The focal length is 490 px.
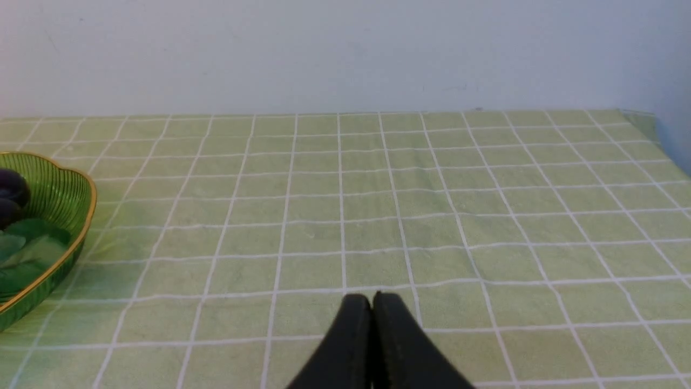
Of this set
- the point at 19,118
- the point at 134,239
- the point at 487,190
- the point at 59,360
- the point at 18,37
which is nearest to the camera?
the point at 59,360

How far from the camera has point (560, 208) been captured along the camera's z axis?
1.322 ft

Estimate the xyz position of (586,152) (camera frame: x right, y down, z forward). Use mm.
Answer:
(221, -49, 473)

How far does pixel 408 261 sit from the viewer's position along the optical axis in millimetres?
353

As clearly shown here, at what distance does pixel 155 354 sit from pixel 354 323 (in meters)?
0.237

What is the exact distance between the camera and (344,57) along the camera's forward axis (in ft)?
1.674

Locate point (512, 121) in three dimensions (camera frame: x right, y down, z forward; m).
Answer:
(0.168, -0.088, 0.526)

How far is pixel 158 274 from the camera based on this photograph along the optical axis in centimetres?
34.7

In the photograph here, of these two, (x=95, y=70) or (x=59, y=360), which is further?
(x=95, y=70)

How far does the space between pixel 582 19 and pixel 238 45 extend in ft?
1.131

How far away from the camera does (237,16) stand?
0.484 metres

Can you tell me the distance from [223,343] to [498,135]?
1.120 feet

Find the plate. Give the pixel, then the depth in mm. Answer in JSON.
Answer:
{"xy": [48, 200], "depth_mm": 387}

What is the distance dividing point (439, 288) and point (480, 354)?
5.5cm

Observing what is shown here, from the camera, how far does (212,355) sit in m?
0.291

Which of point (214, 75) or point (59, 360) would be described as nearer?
point (59, 360)

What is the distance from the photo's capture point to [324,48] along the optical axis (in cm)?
50.4

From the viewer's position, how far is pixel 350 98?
0.538 meters
